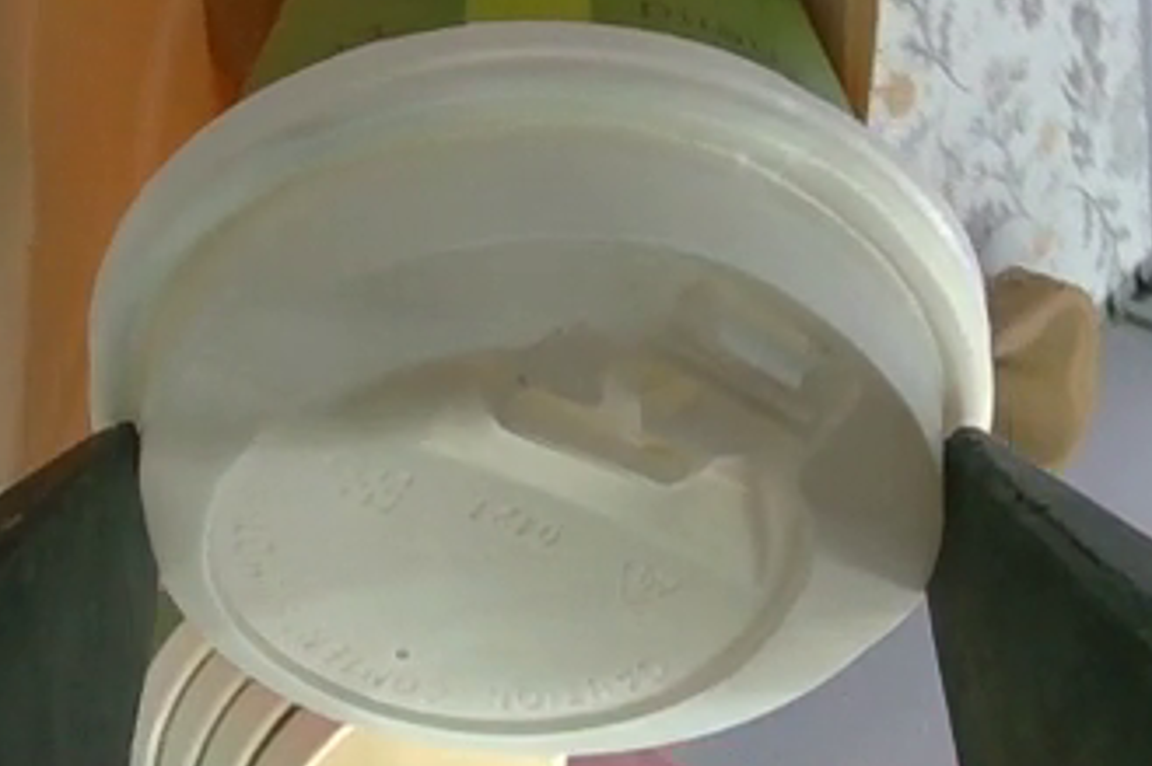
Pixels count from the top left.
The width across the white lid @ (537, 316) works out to 8.0 centimetres.
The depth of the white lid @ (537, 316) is 12.3 centimetres.
